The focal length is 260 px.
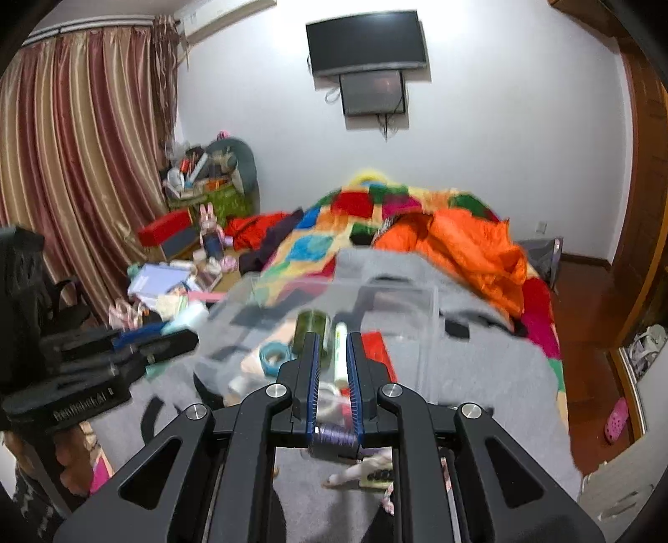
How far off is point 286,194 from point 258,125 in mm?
601

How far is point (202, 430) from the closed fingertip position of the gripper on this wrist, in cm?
8.2

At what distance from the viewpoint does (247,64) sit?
1.361m

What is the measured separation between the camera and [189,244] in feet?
4.023

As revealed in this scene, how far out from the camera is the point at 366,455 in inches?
6.81

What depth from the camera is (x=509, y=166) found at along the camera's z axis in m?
1.279

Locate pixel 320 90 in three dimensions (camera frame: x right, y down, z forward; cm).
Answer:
(-5.3, -125.2, 139.3)

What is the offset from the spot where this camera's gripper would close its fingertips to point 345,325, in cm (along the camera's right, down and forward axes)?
(2.0, 2.6, 20.1)

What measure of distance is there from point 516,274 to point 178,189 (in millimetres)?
2140

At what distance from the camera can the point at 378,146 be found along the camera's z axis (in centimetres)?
152.8

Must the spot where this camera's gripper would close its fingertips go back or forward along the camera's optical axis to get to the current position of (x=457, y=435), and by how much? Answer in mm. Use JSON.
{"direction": "back", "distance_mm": 70}

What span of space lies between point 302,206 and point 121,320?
154.2cm

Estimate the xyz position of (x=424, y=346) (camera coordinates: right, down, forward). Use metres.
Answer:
(0.115, 0.083, 0.289)

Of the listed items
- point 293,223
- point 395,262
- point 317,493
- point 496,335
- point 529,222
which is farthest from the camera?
point 529,222

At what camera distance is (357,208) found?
0.874 m

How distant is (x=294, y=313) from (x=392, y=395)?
0.967 feet

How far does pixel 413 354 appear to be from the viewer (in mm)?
285

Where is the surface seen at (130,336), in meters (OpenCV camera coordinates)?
(-0.142, 0.042, 0.141)

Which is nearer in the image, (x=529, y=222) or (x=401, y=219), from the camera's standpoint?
(x=401, y=219)

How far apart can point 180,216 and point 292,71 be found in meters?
1.233

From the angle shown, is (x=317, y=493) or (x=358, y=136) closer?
(x=317, y=493)

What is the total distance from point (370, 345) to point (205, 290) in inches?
32.25

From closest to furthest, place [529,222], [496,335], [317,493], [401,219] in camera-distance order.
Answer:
1. [317,493]
2. [496,335]
3. [401,219]
4. [529,222]

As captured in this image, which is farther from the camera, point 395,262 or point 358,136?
point 358,136

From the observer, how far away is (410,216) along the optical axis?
590mm

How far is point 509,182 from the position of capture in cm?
133.9

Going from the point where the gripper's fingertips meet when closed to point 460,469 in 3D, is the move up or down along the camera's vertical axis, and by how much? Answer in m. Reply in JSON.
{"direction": "down", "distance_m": 0.017}
